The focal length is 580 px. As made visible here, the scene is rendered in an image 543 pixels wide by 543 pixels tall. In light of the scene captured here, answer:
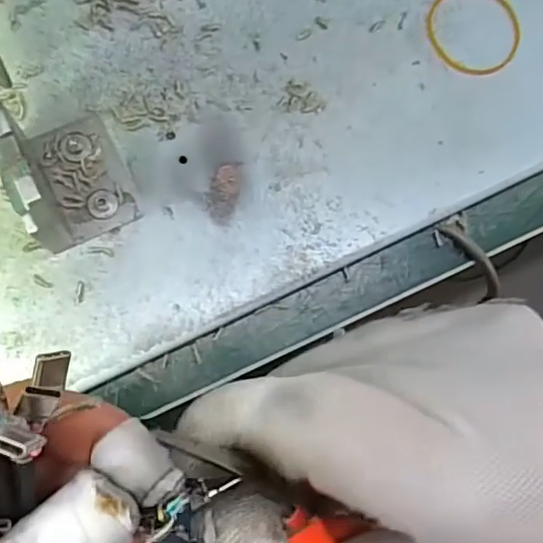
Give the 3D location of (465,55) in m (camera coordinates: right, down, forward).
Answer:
(0.093, -0.104, 0.280)

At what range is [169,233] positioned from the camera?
24.8 centimetres

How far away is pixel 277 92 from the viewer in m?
0.265

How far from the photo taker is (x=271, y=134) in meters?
0.261

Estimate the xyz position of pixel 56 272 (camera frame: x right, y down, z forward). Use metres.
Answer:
(-0.089, 0.001, 0.239)

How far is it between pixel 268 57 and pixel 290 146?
0.044 m

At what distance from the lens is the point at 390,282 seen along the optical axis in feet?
0.888

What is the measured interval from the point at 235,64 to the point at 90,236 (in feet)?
0.334

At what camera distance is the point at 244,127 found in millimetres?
260

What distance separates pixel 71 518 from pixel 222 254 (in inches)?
5.36

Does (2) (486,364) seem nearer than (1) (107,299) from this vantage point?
Yes

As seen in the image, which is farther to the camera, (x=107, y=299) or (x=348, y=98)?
(x=348, y=98)

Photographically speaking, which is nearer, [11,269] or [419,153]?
[11,269]

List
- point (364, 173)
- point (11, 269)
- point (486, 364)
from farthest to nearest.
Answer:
point (364, 173) → point (11, 269) → point (486, 364)

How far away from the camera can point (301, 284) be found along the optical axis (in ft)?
0.823

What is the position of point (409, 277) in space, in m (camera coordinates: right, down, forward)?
(0.065, 0.003, 0.272)

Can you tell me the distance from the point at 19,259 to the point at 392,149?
0.170 metres

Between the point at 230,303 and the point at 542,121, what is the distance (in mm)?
176

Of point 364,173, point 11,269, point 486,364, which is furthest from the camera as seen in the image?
point 364,173

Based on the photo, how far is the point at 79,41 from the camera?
258 millimetres

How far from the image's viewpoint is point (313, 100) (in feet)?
0.872

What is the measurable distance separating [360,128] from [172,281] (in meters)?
0.111

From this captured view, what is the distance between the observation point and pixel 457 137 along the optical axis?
0.275m
